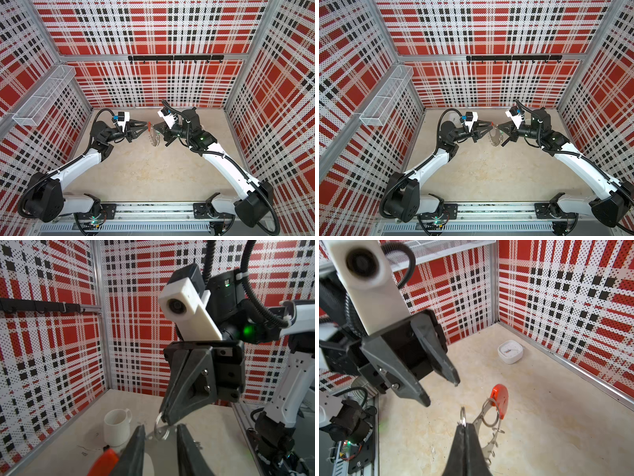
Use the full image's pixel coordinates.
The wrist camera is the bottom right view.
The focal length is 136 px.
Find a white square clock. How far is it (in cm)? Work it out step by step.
Position in the image: (510, 351)
Edge pixels: (500, 358), (520, 344)
Size in the image = sqrt((520 - 500)^2 + (358 - 344)^2) = 24 px
Actual size: about 10.1 cm
Distance from the camera = focal length * actual size / size in the image = 136 * 10.1 / 24 = 57.2 cm
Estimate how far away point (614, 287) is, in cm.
36.8
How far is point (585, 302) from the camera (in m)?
0.443
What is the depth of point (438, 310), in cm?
69.5
